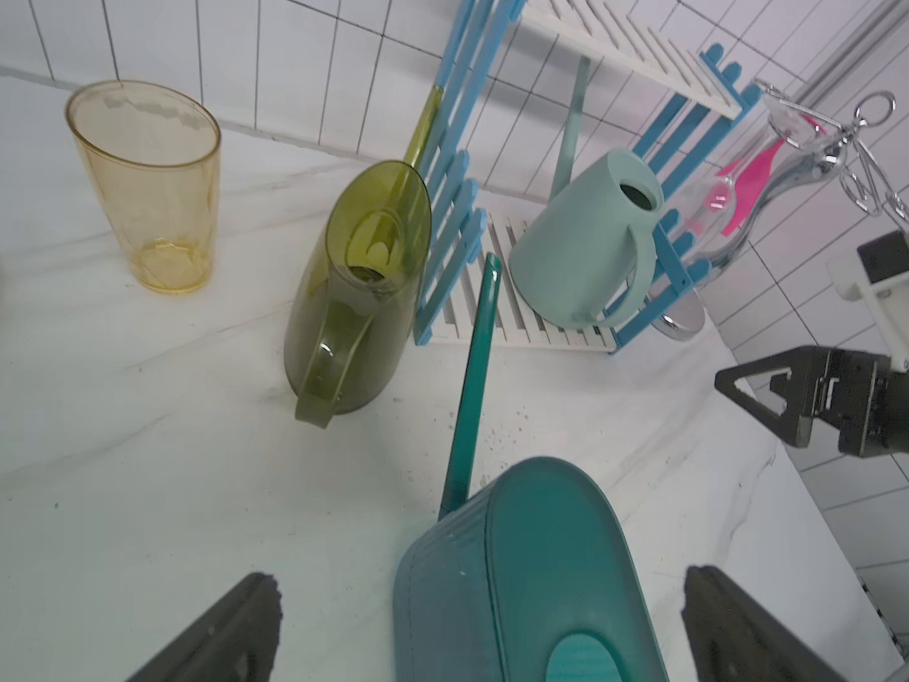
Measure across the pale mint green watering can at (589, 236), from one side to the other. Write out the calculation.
Physical size ≈ 14.5 cm
Edges: (552, 199), (646, 293)
Apparent size = √((646 − 552)² + (293 − 199)²) = 133 px
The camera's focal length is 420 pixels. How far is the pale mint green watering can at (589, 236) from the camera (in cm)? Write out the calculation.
Depth = focal length × physical size / apparent size = 420 × 14.5 / 133 = 45.8 cm
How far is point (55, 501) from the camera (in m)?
0.271
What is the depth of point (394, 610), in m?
0.317
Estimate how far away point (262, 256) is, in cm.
42.7
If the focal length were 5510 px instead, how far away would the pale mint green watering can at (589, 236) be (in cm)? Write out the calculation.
Depth = focal length × physical size / apparent size = 5510 × 14.5 / 133 = 600.7 cm
